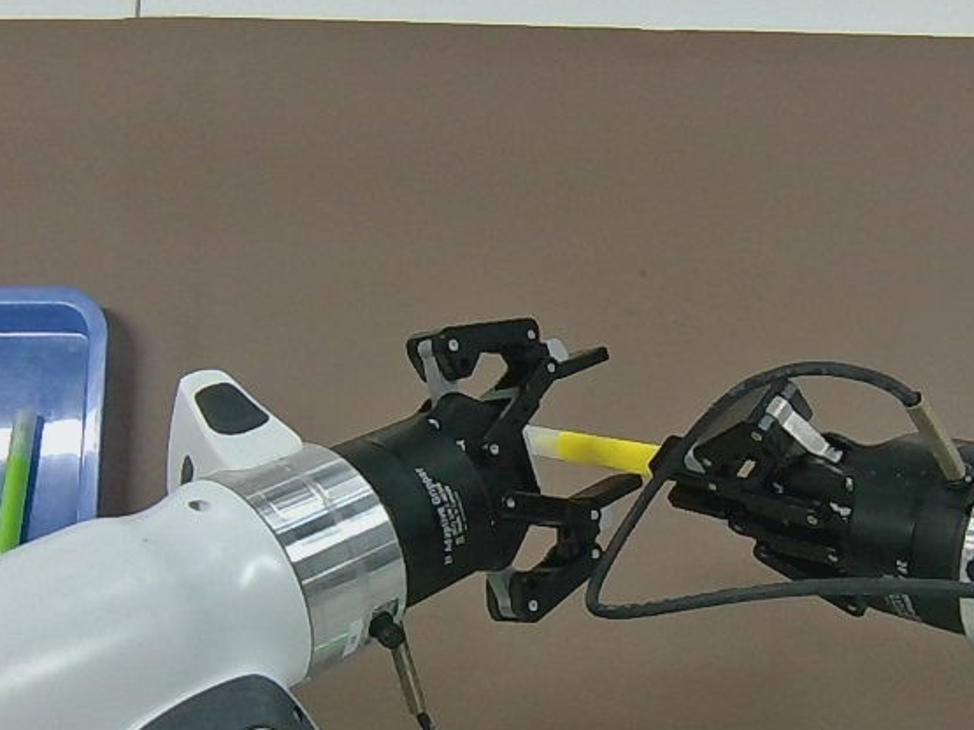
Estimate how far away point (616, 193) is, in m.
0.920
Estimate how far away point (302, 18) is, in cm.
93.0
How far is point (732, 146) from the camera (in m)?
0.927
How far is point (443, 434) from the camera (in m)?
0.518
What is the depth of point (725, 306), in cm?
90.3
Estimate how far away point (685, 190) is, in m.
0.922
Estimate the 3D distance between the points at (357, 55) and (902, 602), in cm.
67.6
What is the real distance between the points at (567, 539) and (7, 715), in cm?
28.5
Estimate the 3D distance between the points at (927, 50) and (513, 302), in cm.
37.7
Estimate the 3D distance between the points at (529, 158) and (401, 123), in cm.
10.2
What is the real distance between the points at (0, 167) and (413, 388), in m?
0.357
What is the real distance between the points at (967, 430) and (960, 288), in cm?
10.8
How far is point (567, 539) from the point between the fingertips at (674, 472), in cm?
6.4
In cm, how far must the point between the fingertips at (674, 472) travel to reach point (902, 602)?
15.7
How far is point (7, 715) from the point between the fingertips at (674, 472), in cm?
31.6
